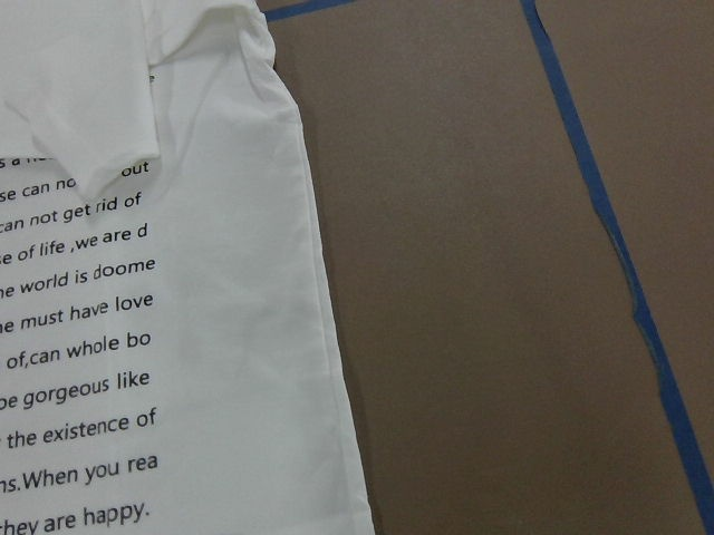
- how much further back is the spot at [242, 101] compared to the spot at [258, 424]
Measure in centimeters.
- ~6.3 centimetres
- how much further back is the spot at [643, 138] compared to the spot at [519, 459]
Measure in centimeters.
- ~4.6 centimetres
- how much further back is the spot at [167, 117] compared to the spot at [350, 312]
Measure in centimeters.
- ~5.4 centimetres
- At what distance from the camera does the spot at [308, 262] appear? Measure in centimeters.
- ~29.7 centimetres
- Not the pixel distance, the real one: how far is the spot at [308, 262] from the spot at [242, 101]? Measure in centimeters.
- ~12.0 centimetres
